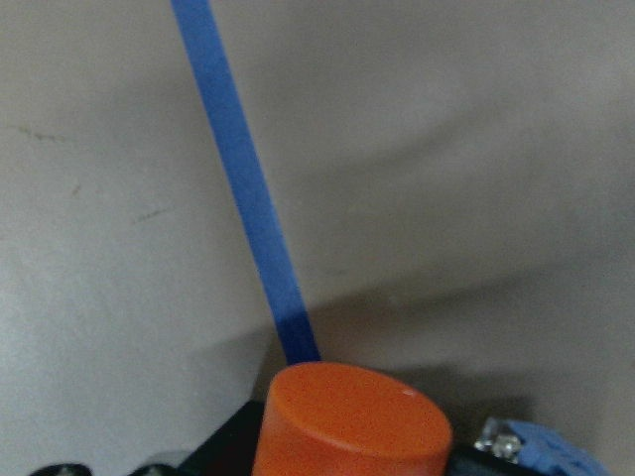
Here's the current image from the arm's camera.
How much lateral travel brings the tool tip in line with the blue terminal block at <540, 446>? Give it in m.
Right: 0.050 meters
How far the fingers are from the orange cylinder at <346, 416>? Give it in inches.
2.1 inches
